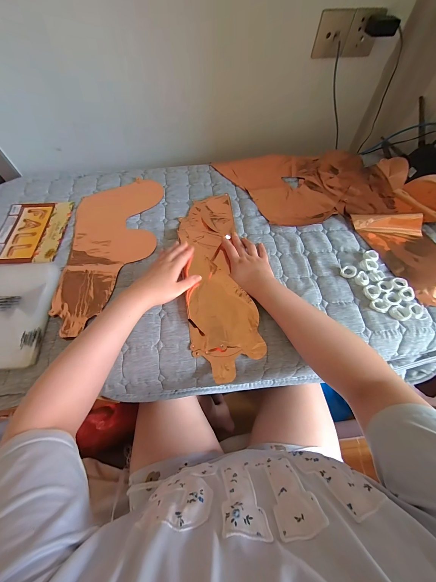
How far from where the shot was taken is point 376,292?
46.9cm

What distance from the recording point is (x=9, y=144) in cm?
75.9

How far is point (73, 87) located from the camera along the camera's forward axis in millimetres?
672

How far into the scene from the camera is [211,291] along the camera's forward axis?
468mm

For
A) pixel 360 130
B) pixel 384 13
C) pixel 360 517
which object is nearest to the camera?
pixel 360 517

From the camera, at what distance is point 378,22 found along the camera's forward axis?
58.5 centimetres

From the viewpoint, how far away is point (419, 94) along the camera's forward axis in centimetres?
59.1

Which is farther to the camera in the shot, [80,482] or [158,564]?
[80,482]

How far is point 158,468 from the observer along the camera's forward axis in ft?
1.631

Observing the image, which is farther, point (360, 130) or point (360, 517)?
point (360, 130)

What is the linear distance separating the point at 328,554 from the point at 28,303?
571 mm

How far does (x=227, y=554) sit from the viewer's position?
0.638ft

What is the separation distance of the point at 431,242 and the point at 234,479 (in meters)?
0.634

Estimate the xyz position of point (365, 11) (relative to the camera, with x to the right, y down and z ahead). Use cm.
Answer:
(36.7, -69.5, 58.0)

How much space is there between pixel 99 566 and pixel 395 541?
0.240 meters

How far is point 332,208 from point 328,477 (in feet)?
1.819

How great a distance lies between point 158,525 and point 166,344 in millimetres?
250

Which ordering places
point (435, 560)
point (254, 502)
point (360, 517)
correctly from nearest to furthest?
point (435, 560)
point (360, 517)
point (254, 502)

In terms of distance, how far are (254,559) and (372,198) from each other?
0.711 meters

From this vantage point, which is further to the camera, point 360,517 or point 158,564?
point 360,517

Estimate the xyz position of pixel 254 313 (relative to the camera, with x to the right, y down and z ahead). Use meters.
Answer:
(0.070, 0.043, 0.447)

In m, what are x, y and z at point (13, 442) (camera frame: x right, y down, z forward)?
(-0.241, 0.179, 0.275)

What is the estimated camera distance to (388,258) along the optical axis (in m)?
0.563
